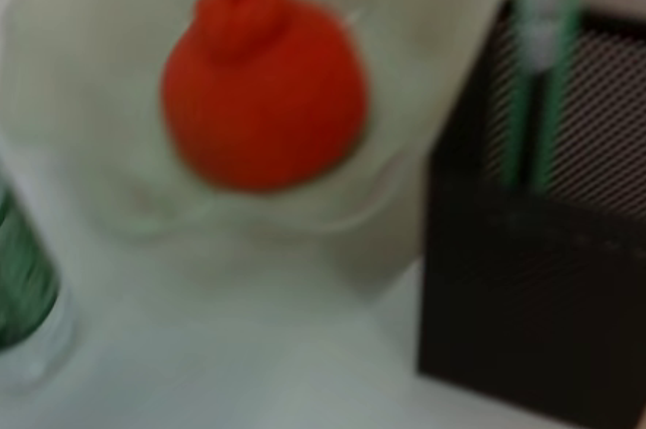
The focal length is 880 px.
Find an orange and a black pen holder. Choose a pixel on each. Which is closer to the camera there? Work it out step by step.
Orange: at (259, 88), depth ≈ 33.5 cm
Black pen holder: at (569, 305), depth ≈ 24.4 cm
Depths: 24.4 < 33.5
Closer to the camera: black pen holder
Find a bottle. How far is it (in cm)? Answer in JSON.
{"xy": [18, 282], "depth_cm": 29.6}
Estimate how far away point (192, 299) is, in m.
0.345
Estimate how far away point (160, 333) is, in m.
0.338
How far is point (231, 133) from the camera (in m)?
0.343
